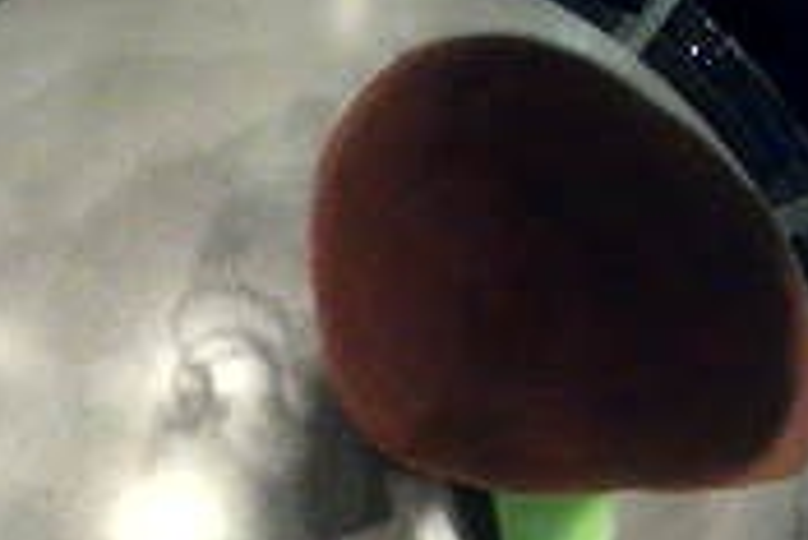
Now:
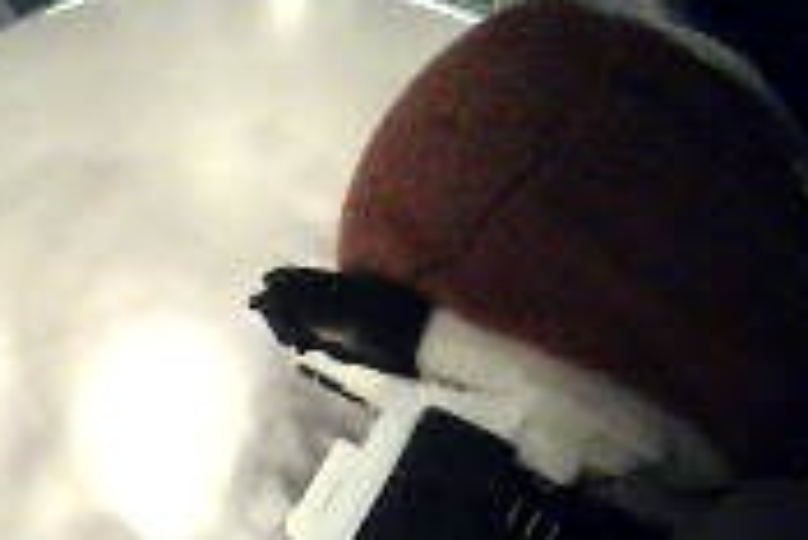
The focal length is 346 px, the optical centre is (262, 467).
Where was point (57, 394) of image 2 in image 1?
[120, 505]
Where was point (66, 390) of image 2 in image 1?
[140, 500]
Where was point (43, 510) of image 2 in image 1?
out of view
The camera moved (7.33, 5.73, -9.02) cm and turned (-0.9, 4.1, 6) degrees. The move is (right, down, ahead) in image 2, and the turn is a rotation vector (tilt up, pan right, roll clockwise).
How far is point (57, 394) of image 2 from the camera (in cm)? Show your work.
Same point in image 1: (120, 505)
Lens distortion: too large to triangulate
Depth ≈ 18.4 cm
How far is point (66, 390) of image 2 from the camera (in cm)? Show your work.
Same point in image 1: (140, 500)
Lens distortion: too large to triangulate
Depth ≈ 18.4 cm
